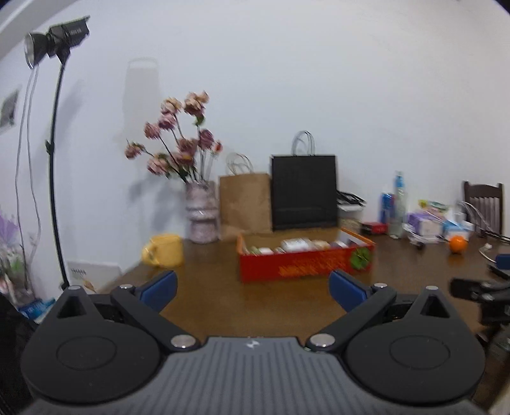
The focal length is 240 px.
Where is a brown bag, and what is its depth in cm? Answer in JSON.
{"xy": [245, 195], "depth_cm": 93.5}
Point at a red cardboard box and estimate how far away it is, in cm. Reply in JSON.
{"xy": [354, 260], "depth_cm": 51.6}
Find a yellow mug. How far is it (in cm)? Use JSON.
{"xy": [163, 250], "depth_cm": 62.4}
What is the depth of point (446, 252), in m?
0.565
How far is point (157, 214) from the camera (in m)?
1.024
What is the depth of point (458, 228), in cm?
66.3
